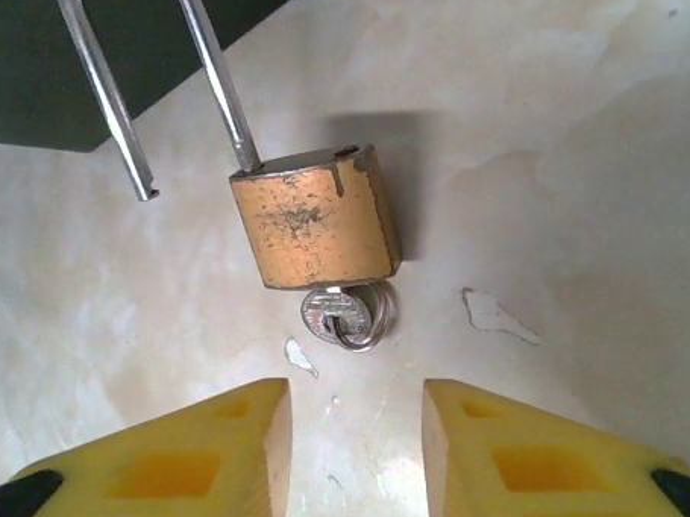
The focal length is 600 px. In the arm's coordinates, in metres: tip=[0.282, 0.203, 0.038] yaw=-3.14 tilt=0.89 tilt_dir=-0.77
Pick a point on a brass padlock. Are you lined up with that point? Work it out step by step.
Brass padlock: at (314, 228)
Where the gripper would land if lowered straight down: (453, 381)
Offset right in the picture: about -0.018 m
Offset up in the picture: about 0.030 m
Picture right, in the arm's axes = (cos(yaw), sin(yaw)) = (cos(-3.14), sin(-3.14)) = (-1.000, -0.002)
Picture up, in the arm's axes = (-sin(yaw), cos(yaw)) = (0.002, -1.000)
Move = offset right * picture right + offset up * picture up = -0.018 * (-1.000, -0.002) + 0.030 * (0.002, -1.000) = (0.018, -0.030) m
Goal = tip + move = (0.282, 0.203) + (0.018, -0.030) = (0.300, 0.173) m
Length of the move = sqrt(0.018^2 + (-0.030)^2) = 0.035 m
Lined up (within 0.02 m)? 0.035 >= 0.02, so no
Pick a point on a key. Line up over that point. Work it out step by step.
Key: at (346, 314)
Where the gripper would land if lowered straight down: (453, 381)
Offset right in the picture: about -0.022 m
Offset up in the picture: about 0.012 m
Picture right, in the arm's axes = (cos(yaw), sin(yaw)) = (cos(-3.14), sin(-3.14)) = (-1.000, -0.002)
Picture up, in the arm's axes = (-sin(yaw), cos(yaw)) = (0.002, -1.000)
Move = offset right * picture right + offset up * picture up = -0.022 * (-1.000, -0.002) + 0.012 * (0.002, -1.000) = (0.022, -0.012) m
Goal = tip + move = (0.282, 0.203) + (0.022, -0.012) = (0.304, 0.191) m
Length of the move = sqrt(0.022^2 + (-0.012)^2) = 0.025 m
Lined up to begin with (within 0.02 m)? 0.025 >= 0.02, so no
